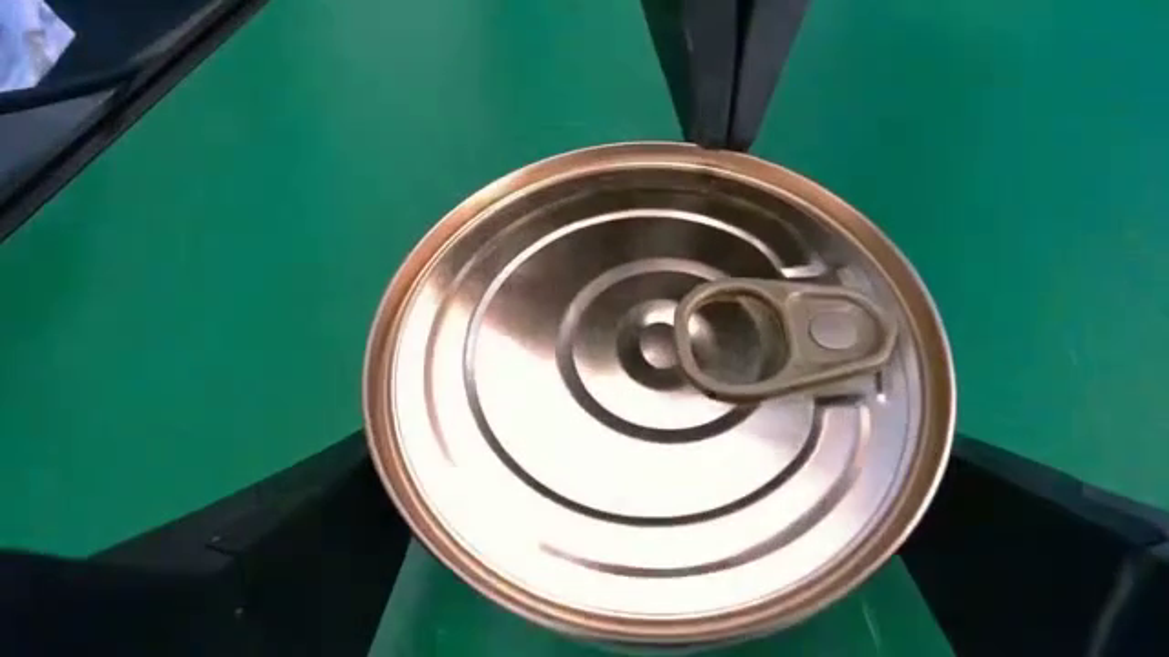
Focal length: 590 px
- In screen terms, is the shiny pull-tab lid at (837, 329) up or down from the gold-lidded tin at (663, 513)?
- up
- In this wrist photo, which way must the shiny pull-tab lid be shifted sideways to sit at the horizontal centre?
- left
